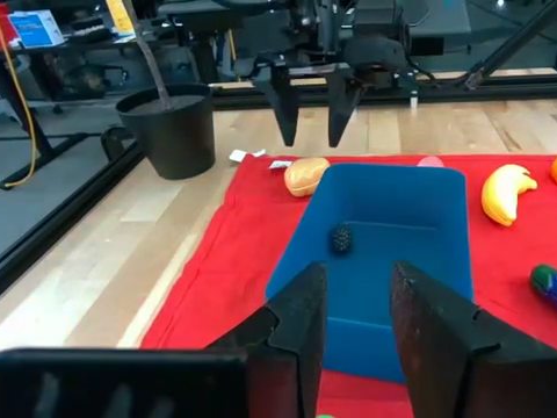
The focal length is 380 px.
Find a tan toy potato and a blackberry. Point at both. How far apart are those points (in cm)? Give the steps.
Tan toy potato: pixel (303, 174), depth ≈ 42.9 cm
Blackberry: pixel (341, 233), depth ≈ 34.8 cm
Difference in the image plane ≈ 7.5 cm
Depth difference = 42.9 - 34.8 = 8.1 cm
Distance = √(difference in the image plane² + depth difference²) = √(7.5² + 8.1²) = 11.0 cm
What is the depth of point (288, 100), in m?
0.42
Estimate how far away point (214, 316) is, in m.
0.30
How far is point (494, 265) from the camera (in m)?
0.33
